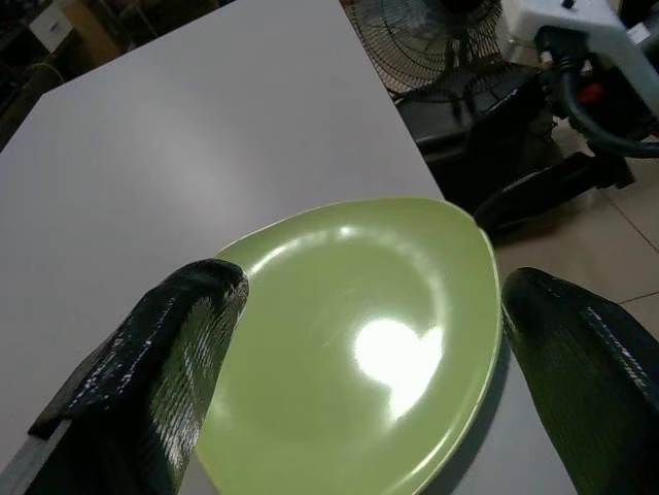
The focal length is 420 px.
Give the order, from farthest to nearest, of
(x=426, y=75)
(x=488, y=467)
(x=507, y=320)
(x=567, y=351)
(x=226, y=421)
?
(x=426, y=75) → (x=226, y=421) → (x=488, y=467) → (x=507, y=320) → (x=567, y=351)

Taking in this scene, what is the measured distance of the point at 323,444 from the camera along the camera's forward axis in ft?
0.745

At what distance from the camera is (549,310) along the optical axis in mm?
79

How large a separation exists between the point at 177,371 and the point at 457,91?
0.981 meters

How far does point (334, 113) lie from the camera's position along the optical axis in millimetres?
446

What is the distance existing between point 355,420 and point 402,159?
0.712ft

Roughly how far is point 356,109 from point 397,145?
0.288ft

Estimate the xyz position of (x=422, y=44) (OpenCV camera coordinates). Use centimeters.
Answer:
(18.2, -40.8, 84.0)

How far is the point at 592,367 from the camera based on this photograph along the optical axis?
0.223 ft

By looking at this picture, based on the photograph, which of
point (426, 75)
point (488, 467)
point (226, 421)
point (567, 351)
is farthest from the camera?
point (426, 75)

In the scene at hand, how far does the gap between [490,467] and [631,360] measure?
0.156 meters

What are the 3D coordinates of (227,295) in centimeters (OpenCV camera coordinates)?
(-2.3, 1.0, 9.1)

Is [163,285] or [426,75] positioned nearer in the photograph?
[163,285]

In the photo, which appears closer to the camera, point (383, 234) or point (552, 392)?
point (552, 392)

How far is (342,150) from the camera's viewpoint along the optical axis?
0.400 metres

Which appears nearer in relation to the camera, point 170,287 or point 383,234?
point 170,287

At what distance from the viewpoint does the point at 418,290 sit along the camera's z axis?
265mm

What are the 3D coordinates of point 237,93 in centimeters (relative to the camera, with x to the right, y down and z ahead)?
(-12.8, -20.8, 56.5)

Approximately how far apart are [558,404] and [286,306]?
0.761 feet

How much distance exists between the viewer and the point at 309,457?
0.225 m

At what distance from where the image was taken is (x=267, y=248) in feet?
1.084

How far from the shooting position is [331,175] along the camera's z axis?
379 mm

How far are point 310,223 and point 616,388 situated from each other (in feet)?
0.909
